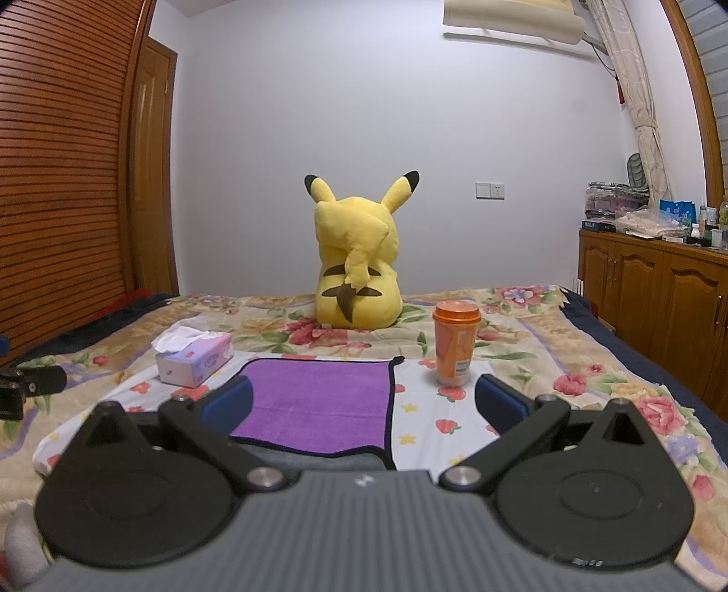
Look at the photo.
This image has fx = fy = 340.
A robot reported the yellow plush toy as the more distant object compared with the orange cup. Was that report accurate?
yes
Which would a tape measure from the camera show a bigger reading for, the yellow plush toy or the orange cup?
the yellow plush toy
